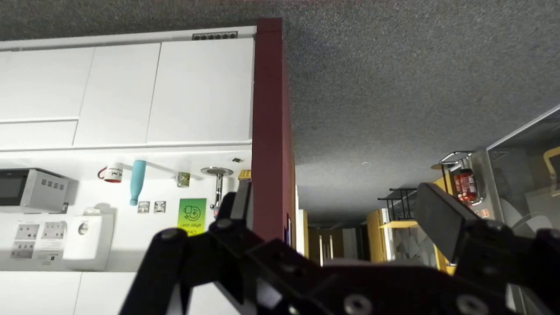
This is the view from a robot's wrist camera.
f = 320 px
Give the 3D distance separating point (444, 165) and point (124, 22).
a) 4457 cm
b) 447 cm
c) 2071 cm
d) 963 cm
Answer: b
Tell me the distance from the camera to point (550, 136).
a) 246 cm
b) 371 cm
c) 164 cm
d) 109 cm
Answer: b
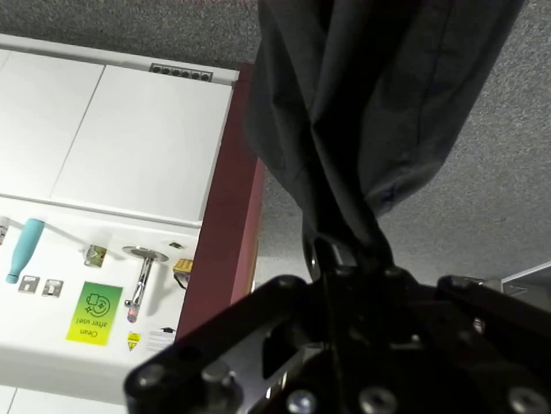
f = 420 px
Give the 3D distance separating point (117, 94) and point (445, 334).
a) 102 cm
b) 200 cm
c) 392 cm
Answer: b
Tell me the distance from the camera to point (114, 103).
a) 110 cm
b) 185 cm
Answer: b
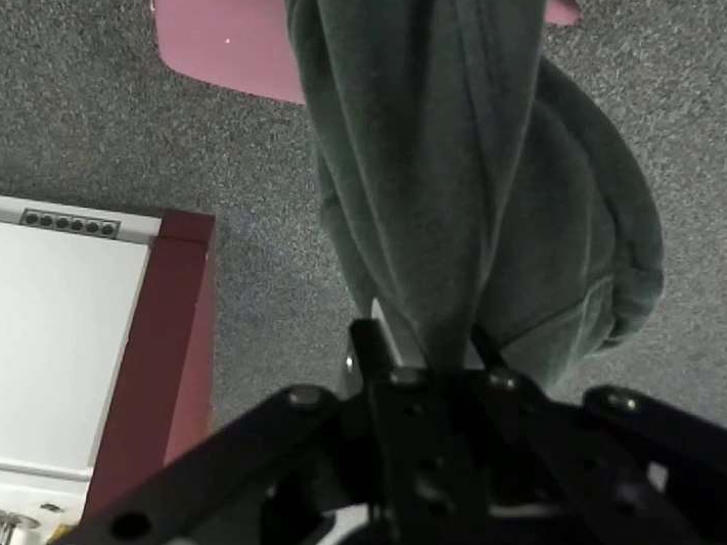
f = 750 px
Give the 3D distance separating point (16, 130) and point (48, 110).
a) 3 cm
b) 14 cm
c) 29 cm
d) 7 cm
Answer: b
Tell me the distance from the camera to point (696, 307).
a) 399 cm
b) 249 cm
Answer: b
